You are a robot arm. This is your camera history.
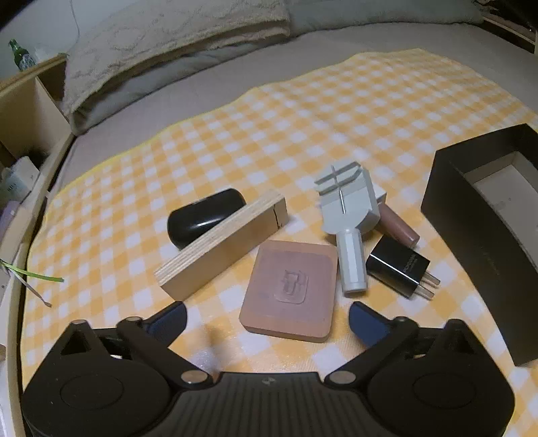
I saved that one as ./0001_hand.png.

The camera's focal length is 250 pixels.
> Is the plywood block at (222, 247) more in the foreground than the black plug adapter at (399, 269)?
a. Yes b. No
b
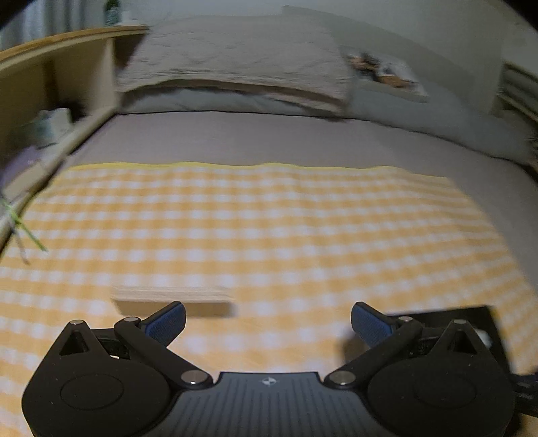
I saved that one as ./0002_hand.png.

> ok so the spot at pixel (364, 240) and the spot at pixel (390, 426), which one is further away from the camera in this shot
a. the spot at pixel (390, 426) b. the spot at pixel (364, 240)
b
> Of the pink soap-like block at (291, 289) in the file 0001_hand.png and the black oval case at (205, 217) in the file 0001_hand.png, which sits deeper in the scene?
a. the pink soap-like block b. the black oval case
b
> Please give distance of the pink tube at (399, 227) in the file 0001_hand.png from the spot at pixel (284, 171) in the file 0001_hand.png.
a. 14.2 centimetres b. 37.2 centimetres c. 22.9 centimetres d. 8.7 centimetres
a
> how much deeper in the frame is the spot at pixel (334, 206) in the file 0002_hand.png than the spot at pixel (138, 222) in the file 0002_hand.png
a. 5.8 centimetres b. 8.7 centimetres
b
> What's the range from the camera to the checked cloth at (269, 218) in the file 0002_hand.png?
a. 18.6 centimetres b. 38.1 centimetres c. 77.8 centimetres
b
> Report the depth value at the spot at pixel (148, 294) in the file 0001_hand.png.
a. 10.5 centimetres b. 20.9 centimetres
b
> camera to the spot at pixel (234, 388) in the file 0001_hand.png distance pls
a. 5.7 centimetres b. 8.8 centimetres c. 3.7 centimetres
a
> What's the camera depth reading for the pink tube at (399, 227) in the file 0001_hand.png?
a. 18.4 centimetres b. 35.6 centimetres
a
